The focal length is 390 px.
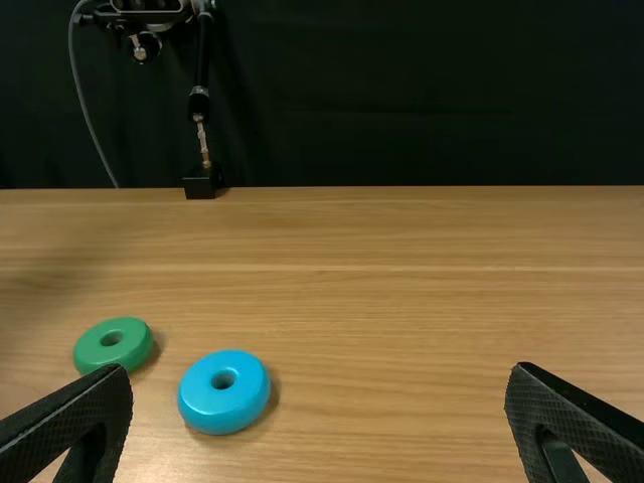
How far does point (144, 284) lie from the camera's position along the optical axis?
0.41m

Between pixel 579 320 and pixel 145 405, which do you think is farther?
pixel 579 320

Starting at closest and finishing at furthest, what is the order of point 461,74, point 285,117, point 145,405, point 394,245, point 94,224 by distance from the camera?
point 145,405 → point 394,245 → point 94,224 → point 461,74 → point 285,117

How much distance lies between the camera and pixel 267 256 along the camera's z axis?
447 mm

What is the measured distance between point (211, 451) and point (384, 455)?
4.28 inches

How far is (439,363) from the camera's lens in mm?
301

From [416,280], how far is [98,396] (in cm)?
34.7

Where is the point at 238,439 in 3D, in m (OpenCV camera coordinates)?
(-0.050, 0.128, 0.253)

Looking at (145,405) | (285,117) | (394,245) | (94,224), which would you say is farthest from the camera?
(285,117)

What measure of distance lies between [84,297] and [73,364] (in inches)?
3.75

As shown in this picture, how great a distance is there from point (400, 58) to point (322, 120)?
0.517 ft

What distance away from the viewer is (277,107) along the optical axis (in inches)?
26.30

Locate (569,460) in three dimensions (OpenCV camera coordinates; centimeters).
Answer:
(5.2, 4.4, 7.9)

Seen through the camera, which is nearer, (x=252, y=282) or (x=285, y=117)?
(x=252, y=282)

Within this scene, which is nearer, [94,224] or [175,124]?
[94,224]

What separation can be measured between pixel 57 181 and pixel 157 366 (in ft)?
2.12

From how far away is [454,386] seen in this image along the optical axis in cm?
28.2

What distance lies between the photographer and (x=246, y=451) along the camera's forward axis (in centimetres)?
24.5

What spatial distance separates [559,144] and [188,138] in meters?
0.64

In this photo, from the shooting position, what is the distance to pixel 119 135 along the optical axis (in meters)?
0.71

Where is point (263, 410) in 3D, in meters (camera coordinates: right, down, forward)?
(-0.036, 0.116, 0.271)

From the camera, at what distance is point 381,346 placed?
319 mm

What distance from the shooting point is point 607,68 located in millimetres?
584
